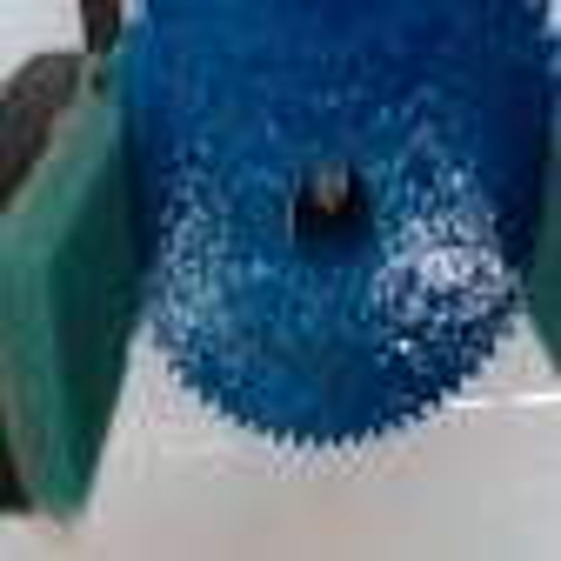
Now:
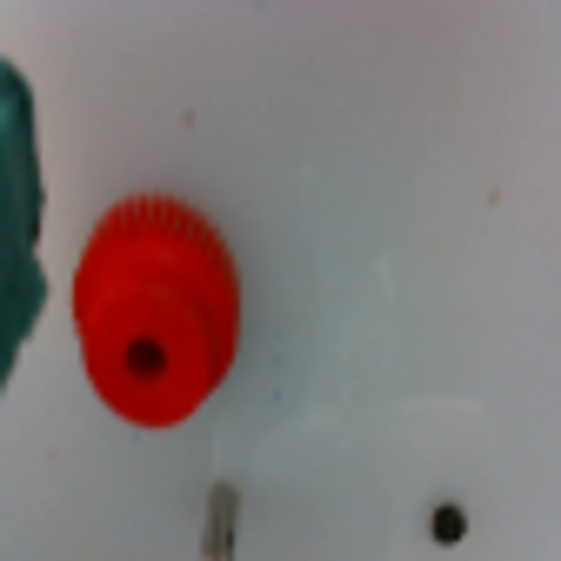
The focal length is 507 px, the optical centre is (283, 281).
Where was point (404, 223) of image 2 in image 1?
out of view
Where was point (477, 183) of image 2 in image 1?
out of view
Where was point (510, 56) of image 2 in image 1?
out of view
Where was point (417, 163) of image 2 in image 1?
out of view
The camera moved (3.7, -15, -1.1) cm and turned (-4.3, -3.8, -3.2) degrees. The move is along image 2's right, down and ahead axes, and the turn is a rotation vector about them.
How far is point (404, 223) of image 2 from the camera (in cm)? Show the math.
Same point in image 1: out of view, so can't triangulate
Estimated depth: about 21.5 cm
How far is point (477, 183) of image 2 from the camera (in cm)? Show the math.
Same point in image 1: out of view, so can't triangulate
Estimated depth: about 21.0 cm
